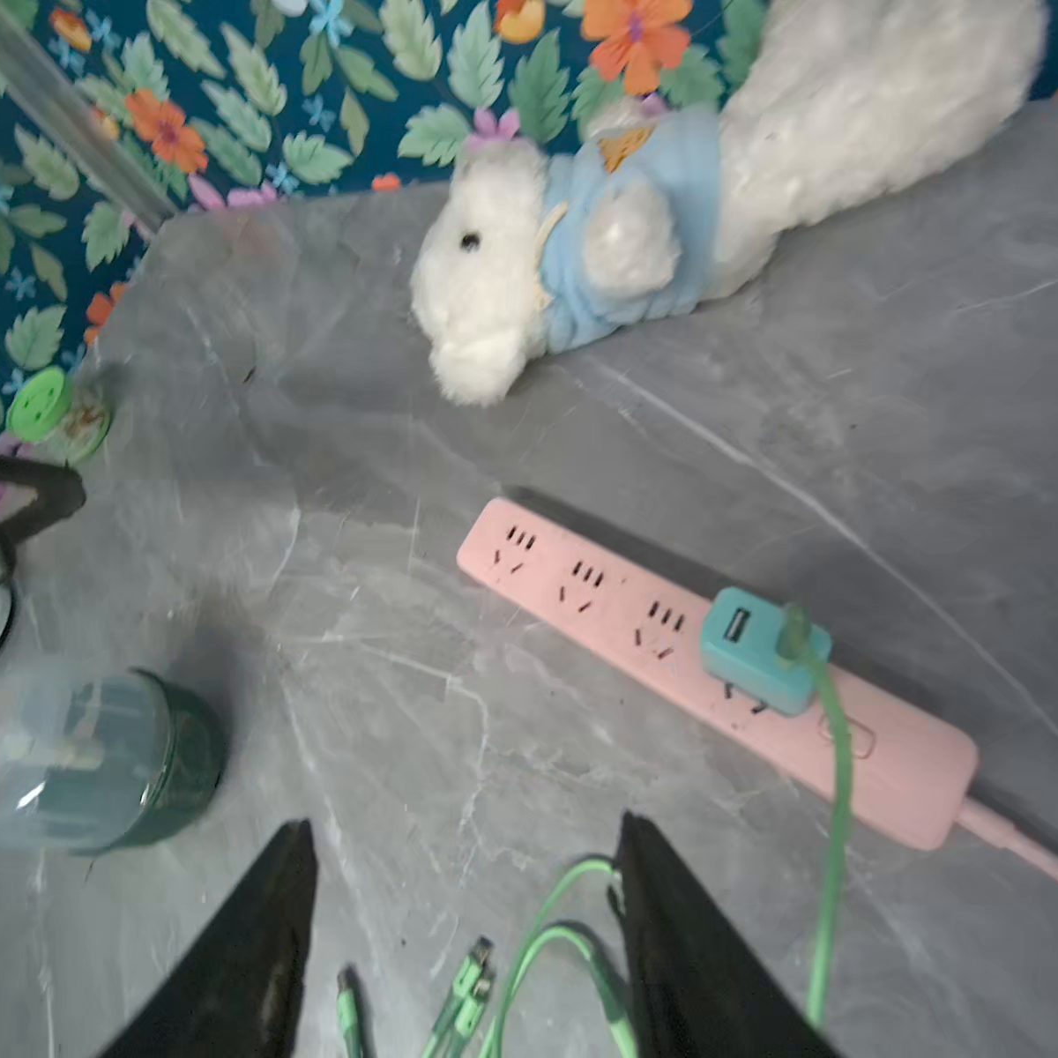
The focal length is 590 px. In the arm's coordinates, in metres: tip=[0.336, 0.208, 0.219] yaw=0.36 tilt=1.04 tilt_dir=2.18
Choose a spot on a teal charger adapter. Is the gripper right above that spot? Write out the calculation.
Teal charger adapter: at (747, 663)
Spot straight below the gripper: (634, 878)
Offset right in the picture ≈ 0.057 m
Offset up in the picture ≈ 0.062 m
Picture right, in the arm's axes = (cos(yaw), sin(yaw)) = (cos(0.36), sin(0.36)) = (0.936, 0.352)
Picture up, in the arm's axes = (-sin(yaw), cos(yaw)) = (-0.352, 0.936)
Move = offset right · picture right + offset up · picture up = 0.057 · (0.936, 0.352) + 0.062 · (-0.352, 0.936) = (0.032, 0.078) m
New position = tip + move = (0.336, 0.208) + (0.032, 0.078) = (0.368, 0.286) m
Length of the move = √(0.032² + 0.078²) = 0.084 m
Lined up (within 0.02 m)? 0.084 ≥ 0.02, so no
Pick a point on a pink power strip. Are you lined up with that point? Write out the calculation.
Pink power strip: at (629, 614)
Spot straight below the gripper: (634, 878)
Offset right in the picture ≈ 0.017 m
Offset up in the picture ≈ 0.101 m
Picture right, in the arm's axes = (cos(yaw), sin(yaw)) = (cos(0.36), sin(0.36)) = (0.936, 0.352)
Picture up, in the arm's axes = (-sin(yaw), cos(yaw)) = (-0.352, 0.936)
Move = offset right · picture right + offset up · picture up = 0.017 · (0.936, 0.352) + 0.101 · (-0.352, 0.936) = (-0.020, 0.101) m
New position = tip + move = (0.336, 0.208) + (-0.020, 0.101) = (0.316, 0.309) m
Length of the move = √((-0.020)² + 0.101²) = 0.103 m
Lined up (within 0.02 m)? 0.103 ≥ 0.02, so no
